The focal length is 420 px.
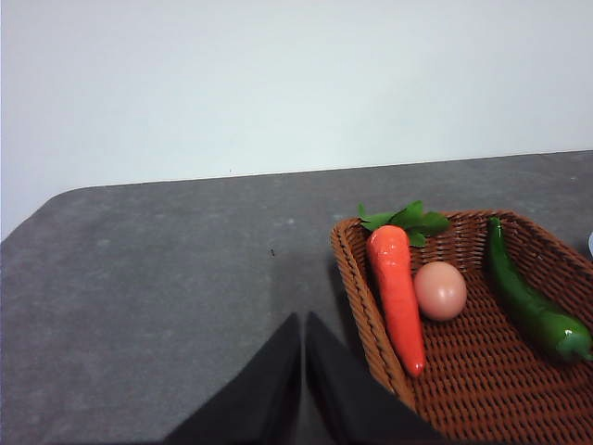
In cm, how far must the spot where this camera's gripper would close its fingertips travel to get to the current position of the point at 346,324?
26.2

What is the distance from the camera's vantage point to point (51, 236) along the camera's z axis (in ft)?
1.838

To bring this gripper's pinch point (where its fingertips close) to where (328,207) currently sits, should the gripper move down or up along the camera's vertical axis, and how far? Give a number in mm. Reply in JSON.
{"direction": "up", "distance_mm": 53}

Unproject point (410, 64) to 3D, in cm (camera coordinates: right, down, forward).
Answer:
(17.6, -26.0, 69.3)

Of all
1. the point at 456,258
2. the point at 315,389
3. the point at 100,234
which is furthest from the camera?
the point at 100,234

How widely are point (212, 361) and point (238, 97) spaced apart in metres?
0.468

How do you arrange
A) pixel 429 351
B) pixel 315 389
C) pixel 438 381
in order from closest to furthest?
pixel 315 389 → pixel 438 381 → pixel 429 351

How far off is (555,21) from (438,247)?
0.516 meters

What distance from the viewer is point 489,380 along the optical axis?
29.7cm

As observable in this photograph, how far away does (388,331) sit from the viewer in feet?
1.053

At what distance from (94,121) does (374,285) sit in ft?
1.787

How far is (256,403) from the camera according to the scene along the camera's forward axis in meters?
0.076

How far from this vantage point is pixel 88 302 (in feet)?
1.383

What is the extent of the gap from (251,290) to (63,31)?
0.496m

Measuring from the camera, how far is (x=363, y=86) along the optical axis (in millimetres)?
700

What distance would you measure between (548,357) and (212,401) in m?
0.316

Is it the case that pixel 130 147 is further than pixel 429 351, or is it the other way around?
pixel 130 147

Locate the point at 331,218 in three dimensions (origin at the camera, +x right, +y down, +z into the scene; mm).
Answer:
(38, -6, 579)

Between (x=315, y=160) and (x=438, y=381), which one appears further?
(x=315, y=160)

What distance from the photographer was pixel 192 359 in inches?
13.60

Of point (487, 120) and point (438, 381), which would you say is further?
point (487, 120)

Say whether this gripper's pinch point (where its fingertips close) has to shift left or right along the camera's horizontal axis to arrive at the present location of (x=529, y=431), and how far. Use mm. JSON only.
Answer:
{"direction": "right", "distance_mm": 138}

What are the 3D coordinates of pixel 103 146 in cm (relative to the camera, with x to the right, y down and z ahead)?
(-33.0, -12.6, 69.8)

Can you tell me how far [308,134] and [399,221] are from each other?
0.366m

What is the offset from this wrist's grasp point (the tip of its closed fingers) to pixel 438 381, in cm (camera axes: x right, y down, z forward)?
(9.5, 8.3, 17.6)

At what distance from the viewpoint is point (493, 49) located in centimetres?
69.7

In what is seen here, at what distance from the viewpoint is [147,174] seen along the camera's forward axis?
2.388 ft
